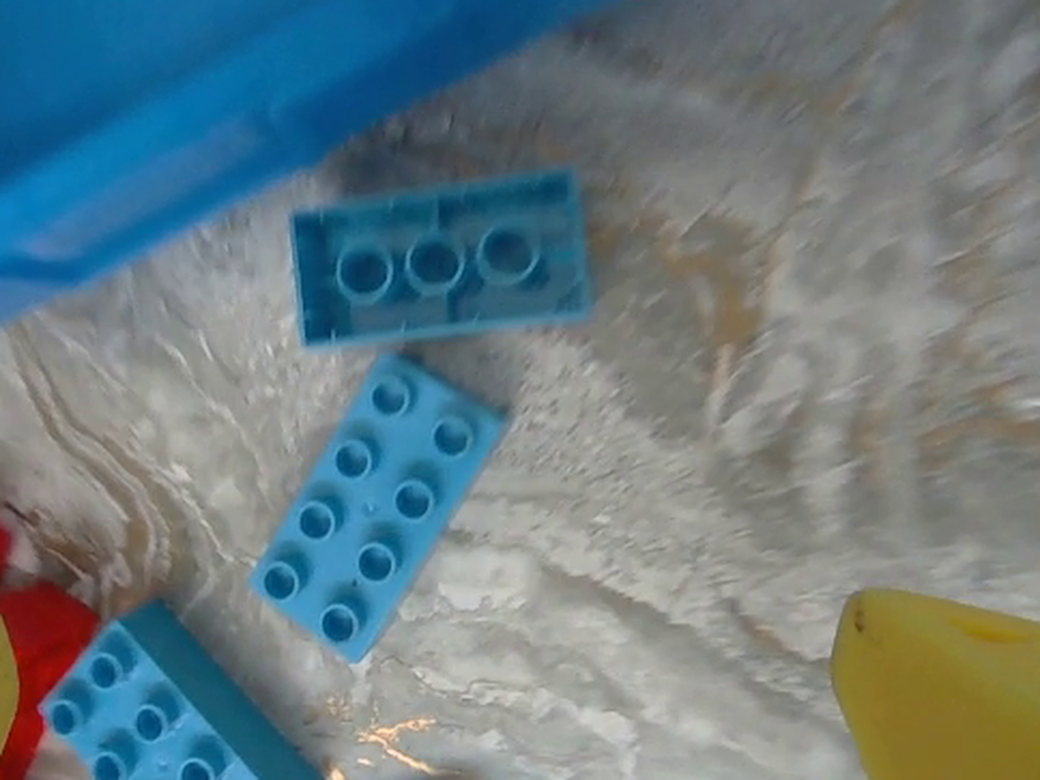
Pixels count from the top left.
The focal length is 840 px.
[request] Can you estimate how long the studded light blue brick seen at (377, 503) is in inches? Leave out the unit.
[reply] 2.5
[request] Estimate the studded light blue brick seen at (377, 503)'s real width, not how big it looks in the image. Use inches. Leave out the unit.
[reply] 1.2
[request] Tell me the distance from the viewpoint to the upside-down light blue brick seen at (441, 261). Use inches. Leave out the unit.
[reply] 7.4
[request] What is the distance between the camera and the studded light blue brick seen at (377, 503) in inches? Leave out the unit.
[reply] 7.4
